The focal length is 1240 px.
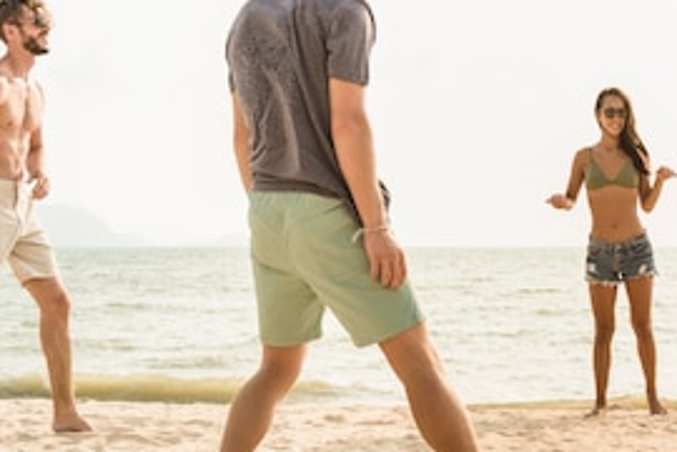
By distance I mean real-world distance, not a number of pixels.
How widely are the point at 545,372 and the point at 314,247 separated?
15160mm

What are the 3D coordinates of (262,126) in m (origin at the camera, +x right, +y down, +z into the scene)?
(-0.28, -0.36, 4.58)

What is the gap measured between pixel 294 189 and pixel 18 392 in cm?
1089

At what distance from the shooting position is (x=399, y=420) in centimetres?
861

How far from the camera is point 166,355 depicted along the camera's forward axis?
922 inches

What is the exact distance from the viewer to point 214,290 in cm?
5117

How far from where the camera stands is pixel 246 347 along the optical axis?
78.6 feet

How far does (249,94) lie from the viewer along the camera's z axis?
4609 millimetres

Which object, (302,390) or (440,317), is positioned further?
(440,317)

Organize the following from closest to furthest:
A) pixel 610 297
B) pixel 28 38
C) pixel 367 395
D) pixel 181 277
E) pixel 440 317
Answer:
1. pixel 28 38
2. pixel 610 297
3. pixel 367 395
4. pixel 440 317
5. pixel 181 277

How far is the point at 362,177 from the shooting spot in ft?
14.2

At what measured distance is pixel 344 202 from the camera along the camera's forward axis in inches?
175

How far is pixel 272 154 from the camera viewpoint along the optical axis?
455 cm

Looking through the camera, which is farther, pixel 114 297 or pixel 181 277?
pixel 181 277

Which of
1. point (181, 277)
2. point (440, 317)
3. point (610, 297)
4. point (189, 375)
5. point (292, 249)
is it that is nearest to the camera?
point (292, 249)

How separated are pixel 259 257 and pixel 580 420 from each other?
4.44 meters

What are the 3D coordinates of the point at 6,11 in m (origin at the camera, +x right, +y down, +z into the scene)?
(-1.88, -1.23, 7.30)

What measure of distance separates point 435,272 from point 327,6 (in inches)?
2619

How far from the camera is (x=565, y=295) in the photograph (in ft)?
139

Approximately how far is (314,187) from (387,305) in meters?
0.49

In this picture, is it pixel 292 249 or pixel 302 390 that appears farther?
pixel 302 390

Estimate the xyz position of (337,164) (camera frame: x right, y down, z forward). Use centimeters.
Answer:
(0, -22, 447)

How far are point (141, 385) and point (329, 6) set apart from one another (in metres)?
11.0
